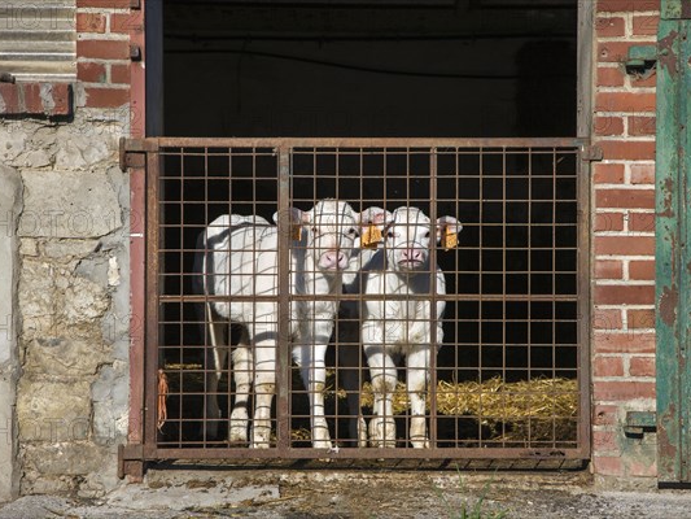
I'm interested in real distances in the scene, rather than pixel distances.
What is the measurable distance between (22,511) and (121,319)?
3.52 feet

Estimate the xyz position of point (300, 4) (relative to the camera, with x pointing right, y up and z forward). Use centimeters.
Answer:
(-49, 276, 2279)

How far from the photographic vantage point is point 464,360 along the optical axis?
1937 cm

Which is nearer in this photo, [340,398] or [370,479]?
[370,479]

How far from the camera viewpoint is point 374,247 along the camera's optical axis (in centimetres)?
1146

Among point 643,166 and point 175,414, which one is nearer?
point 643,166

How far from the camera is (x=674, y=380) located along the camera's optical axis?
992 cm

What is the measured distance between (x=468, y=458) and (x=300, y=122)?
12936mm

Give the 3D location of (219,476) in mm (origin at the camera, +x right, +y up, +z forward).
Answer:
(-619, -1069, 10349)

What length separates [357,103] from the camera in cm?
2328

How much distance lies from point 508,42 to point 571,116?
1.12 meters

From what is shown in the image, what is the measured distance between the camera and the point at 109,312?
32.9 ft

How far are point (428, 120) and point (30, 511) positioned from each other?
1436 cm

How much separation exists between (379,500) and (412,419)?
205cm

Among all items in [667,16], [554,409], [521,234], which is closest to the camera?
[667,16]

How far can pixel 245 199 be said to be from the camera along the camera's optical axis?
2338cm

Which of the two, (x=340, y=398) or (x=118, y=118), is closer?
(x=118, y=118)

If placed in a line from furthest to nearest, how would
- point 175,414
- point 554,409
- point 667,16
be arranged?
point 175,414, point 554,409, point 667,16

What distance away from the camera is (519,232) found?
73.0ft

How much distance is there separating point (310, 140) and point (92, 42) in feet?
3.72

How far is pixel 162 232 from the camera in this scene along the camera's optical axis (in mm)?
10599

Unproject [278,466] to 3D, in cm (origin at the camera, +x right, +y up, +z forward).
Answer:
(-35, -106, 1078)

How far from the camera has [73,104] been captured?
32.5ft
